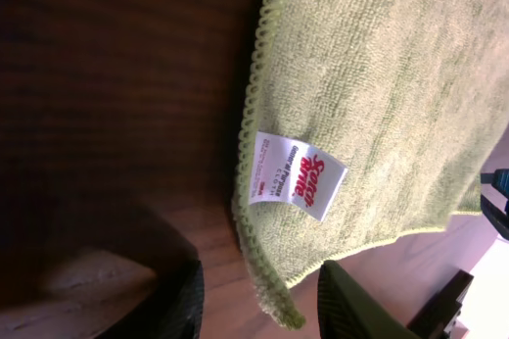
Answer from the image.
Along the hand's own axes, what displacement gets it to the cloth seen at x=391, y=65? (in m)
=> right: 0.05; up: 0.05; forward: 0.06
